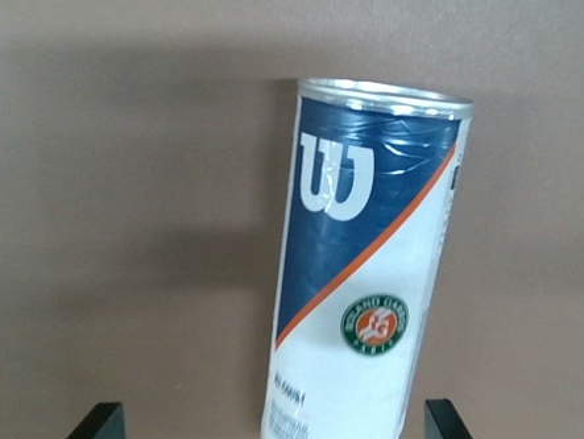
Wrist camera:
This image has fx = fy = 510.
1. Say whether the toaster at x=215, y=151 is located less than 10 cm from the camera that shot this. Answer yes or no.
I'd need a view that shows the toaster, and this one doesn't.
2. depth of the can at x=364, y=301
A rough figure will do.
Around 21 cm
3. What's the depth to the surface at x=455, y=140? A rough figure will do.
Around 20 cm
